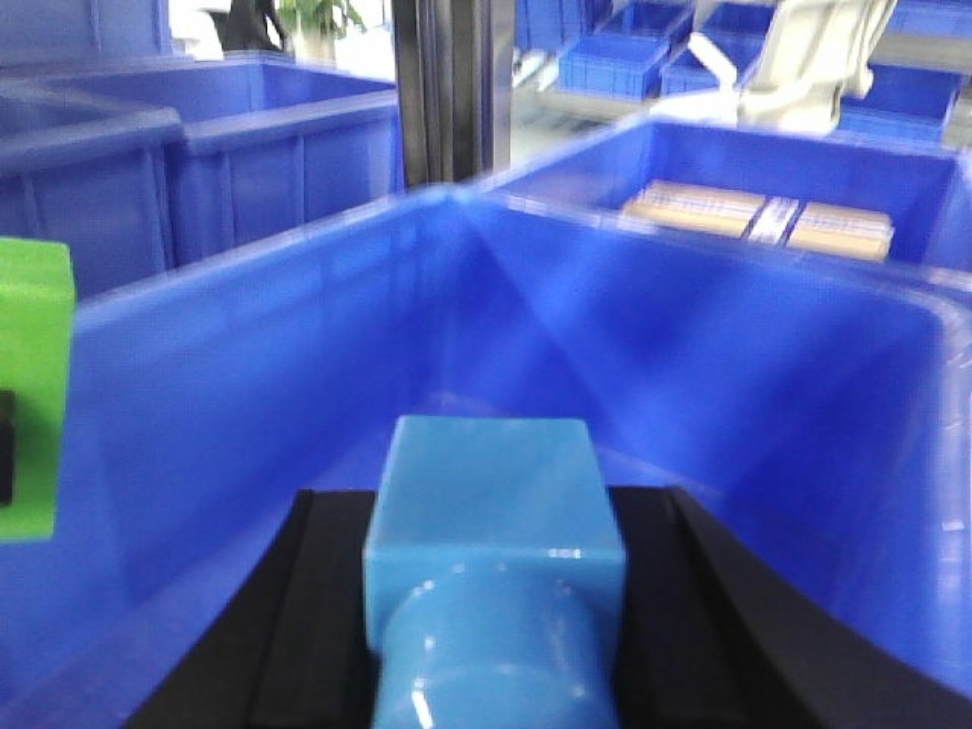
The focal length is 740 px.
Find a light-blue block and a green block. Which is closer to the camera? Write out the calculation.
Light-blue block: at (494, 550), depth ~ 8.4 cm
Green block: at (35, 269), depth ~ 16.8 cm
Depths: 8.4 < 16.8
Closer to the camera: light-blue block
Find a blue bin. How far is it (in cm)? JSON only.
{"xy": [781, 388], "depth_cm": 43.6}
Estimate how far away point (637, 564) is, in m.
0.092
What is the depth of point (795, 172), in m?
0.797
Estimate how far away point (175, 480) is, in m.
0.359
